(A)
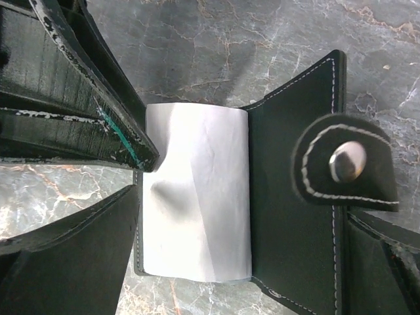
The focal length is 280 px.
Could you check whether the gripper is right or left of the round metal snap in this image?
Left
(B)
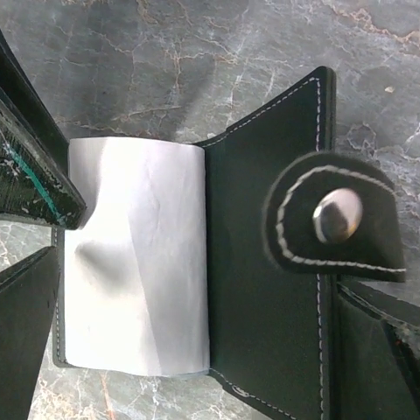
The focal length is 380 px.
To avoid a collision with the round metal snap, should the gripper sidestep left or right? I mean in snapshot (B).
Left
